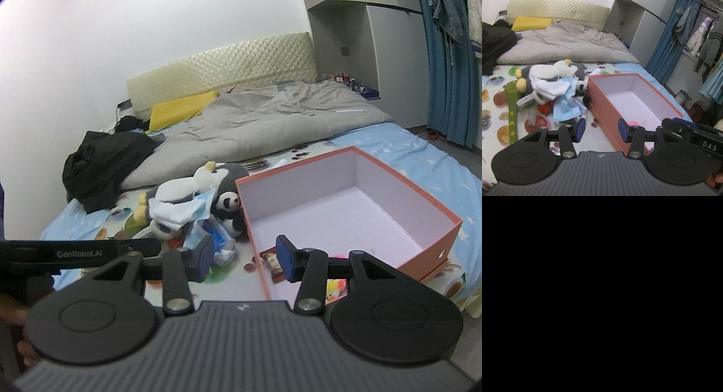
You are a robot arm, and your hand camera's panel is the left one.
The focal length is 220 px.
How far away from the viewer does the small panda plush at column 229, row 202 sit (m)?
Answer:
approximately 0.497m
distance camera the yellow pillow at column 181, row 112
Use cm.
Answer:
approximately 178.2cm
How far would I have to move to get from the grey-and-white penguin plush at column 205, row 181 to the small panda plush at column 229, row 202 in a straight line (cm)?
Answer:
approximately 11.4cm
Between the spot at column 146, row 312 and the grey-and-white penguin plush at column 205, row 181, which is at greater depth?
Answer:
the grey-and-white penguin plush at column 205, row 181
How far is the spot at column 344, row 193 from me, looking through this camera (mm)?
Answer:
approximately 542mm
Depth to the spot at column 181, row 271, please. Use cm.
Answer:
approximately 7.5cm
